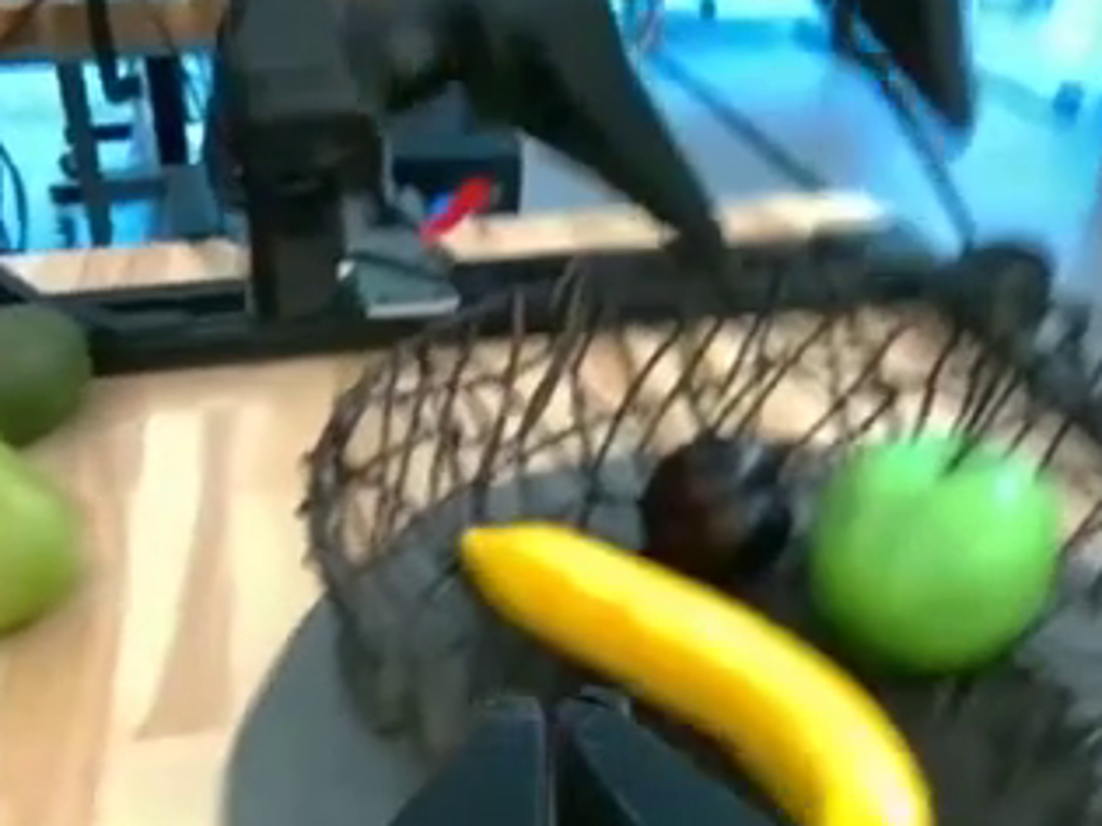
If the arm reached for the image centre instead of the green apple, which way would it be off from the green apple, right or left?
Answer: Left.
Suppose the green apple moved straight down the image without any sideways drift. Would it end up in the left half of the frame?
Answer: No.
